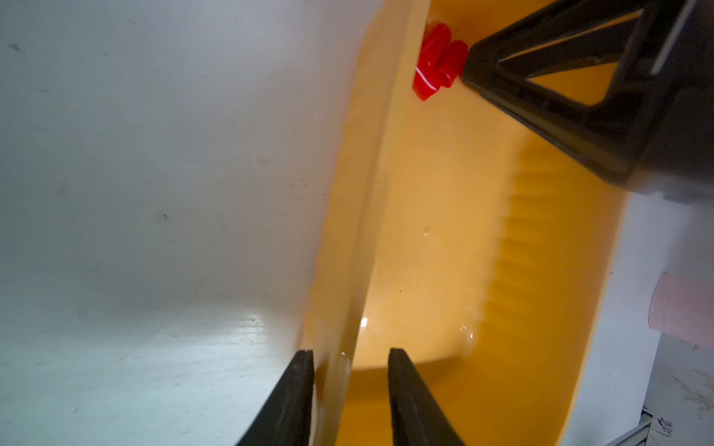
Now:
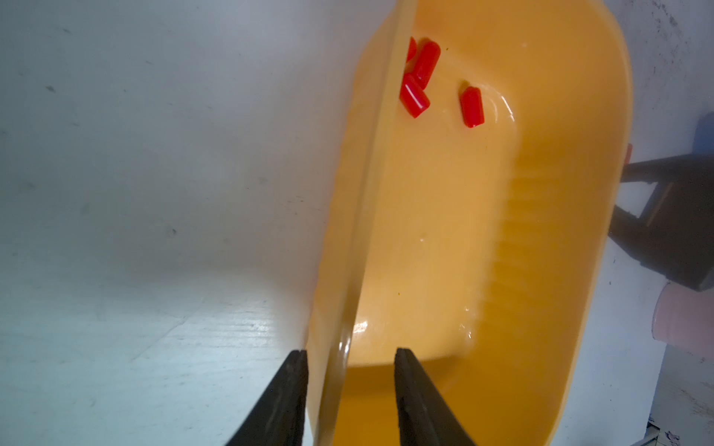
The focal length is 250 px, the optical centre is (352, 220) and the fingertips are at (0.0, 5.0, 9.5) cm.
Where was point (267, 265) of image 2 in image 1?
[267, 254]
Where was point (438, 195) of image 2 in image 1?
[445, 184]
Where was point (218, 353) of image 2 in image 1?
[216, 350]
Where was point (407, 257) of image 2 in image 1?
[411, 251]
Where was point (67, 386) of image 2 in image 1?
[46, 391]
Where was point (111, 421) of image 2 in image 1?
[98, 428]
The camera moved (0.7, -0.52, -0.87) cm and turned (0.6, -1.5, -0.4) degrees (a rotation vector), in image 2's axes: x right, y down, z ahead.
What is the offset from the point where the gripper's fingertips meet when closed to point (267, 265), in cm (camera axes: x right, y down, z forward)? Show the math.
In image 1: (267, 254)
Lens distortion: small
Without the rotation = (267, 254) rotated by (-0.6, 1.5, 0.4) degrees = (274, 256)
Parallax in y = 256 − 265 = -9 px, too small to triangulate
Estimated depth ≈ 13.2 cm
Right of the camera ≈ -4.5 cm
Down from the camera ≈ 2.2 cm
Offset = (right, down, depth) − fingertips = (-4.5, 2.2, 13.2) − (0.0, 5.0, 9.5) = (-4.5, -2.8, 3.7) cm
If I closed now, would that point be between the fingertips? no
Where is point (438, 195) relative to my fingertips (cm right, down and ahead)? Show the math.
In image 1: (445, 184)
Lens distortion: small
Without the rotation = (445, 184) rotated by (-0.6, 1.5, 0.4) degrees = (453, 187)
Parallax in x = 453 − 438 = 15 px
Pixels from centre = 453 − 352 = 101 px
Depth = (focal length × move right − pixels from centre × move ahead) ÷ parallax = (250 × 0.7 − 101 × (-0.87)) ÷ 15 = (175 − (-87.87)) ÷ 15 = 262.87 ÷ 15 = 17.5 cm
Right of the camera ≈ 6.0 cm
Down from the camera ≈ -1.6 cm
Offset = (right, down, depth) − fingertips = (6.0, -1.6, 17.5) − (0.0, 5.0, 9.5) = (6.0, -6.6, 8.0) cm
If I closed now, would that point be between the fingertips? no
